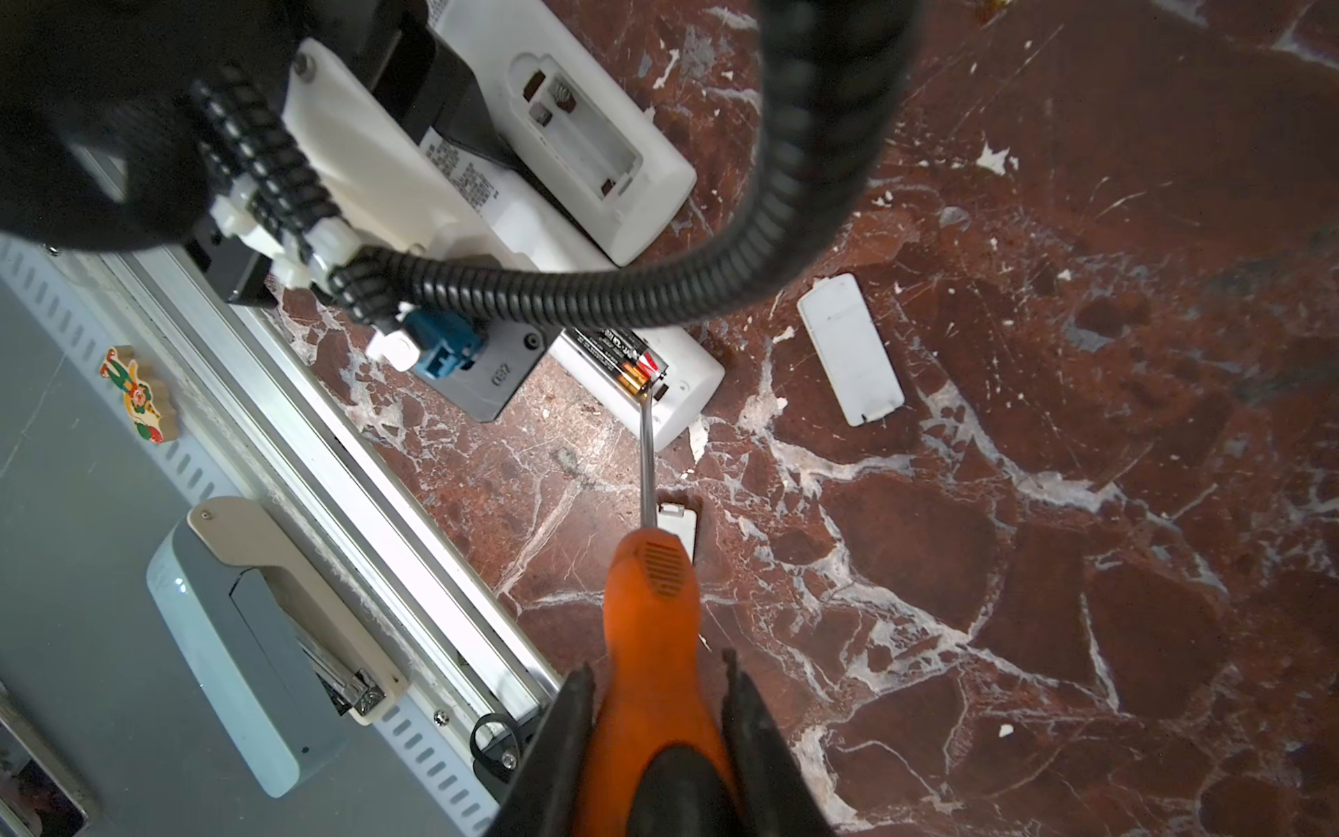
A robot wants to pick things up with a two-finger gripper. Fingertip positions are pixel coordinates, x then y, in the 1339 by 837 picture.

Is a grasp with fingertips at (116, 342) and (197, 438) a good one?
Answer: Yes

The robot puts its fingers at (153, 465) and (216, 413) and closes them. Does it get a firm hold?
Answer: No

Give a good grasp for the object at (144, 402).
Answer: [[126, 424], [187, 365]]

